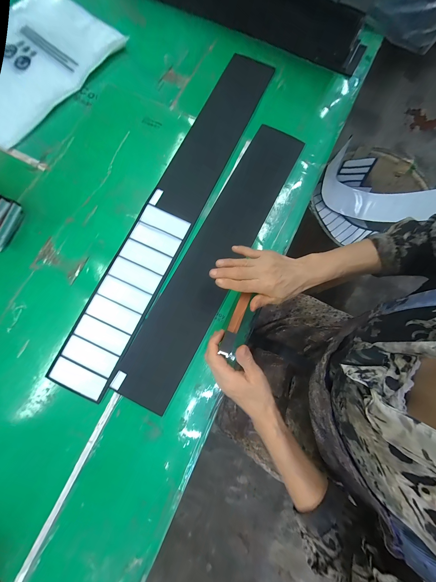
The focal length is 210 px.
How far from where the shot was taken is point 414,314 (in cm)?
20.6

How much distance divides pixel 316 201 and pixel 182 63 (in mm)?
554

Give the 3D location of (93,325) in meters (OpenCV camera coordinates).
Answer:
(-0.207, 0.058, 0.350)

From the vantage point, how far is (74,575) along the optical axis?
11.40 inches

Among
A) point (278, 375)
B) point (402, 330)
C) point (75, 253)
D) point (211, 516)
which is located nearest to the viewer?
point (402, 330)

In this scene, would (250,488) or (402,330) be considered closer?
(402,330)

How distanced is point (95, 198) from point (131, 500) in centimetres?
50.1

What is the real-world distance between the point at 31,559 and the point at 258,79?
0.932 m

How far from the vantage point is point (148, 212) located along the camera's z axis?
0.388 m

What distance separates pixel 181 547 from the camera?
2.833 ft

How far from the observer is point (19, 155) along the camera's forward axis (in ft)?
1.367

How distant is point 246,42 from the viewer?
485 millimetres

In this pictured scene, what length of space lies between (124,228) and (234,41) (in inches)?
19.92

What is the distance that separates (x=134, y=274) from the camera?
36.7 centimetres

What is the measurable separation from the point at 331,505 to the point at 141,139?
2.157ft

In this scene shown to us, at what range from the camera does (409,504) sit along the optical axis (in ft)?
0.464

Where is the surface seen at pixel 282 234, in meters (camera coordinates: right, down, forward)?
(0.120, -0.105, 0.395)

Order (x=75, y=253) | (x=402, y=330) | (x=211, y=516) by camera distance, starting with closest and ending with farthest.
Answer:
(x=402, y=330), (x=75, y=253), (x=211, y=516)

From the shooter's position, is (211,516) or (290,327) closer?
(290,327)

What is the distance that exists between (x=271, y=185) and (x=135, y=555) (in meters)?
0.669

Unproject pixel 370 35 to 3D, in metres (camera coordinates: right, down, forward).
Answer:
(0.351, -0.588, 0.486)

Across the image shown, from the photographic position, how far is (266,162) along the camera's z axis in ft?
1.451

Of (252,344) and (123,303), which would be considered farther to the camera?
(252,344)
